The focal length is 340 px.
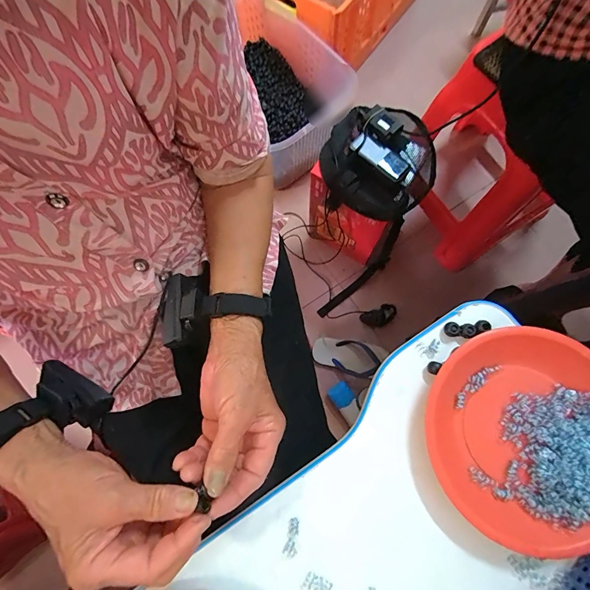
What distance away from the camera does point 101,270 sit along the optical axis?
0.32 metres

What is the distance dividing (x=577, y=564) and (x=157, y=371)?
1.518 feet

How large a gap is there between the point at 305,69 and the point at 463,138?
0.56 metres

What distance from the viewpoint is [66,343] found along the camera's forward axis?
388mm

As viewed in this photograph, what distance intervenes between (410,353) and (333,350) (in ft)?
2.02

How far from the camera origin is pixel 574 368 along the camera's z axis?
1.111 ft

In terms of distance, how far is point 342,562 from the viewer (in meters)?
0.32

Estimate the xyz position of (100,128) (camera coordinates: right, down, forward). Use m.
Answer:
(-0.133, -0.113, 0.234)

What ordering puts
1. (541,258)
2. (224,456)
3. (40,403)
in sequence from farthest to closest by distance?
(541,258)
(40,403)
(224,456)

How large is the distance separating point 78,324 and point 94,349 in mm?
40

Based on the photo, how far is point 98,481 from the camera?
0.25 m

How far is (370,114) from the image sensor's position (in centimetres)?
70.6

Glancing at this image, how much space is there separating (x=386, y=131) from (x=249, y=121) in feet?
1.51

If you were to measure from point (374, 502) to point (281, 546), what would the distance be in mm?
98

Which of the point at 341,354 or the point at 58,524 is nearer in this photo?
the point at 58,524

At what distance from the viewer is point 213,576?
31.5cm

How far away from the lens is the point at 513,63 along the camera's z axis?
1.865ft

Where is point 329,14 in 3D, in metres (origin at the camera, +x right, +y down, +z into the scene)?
(0.089, -0.732, 0.893)

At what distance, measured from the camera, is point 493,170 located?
1.10m

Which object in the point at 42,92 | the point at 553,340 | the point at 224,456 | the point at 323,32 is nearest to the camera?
the point at 42,92

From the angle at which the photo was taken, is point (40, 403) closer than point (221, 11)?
No

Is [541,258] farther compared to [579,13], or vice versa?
[541,258]

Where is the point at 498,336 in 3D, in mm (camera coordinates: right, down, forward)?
(209, 42, 353)
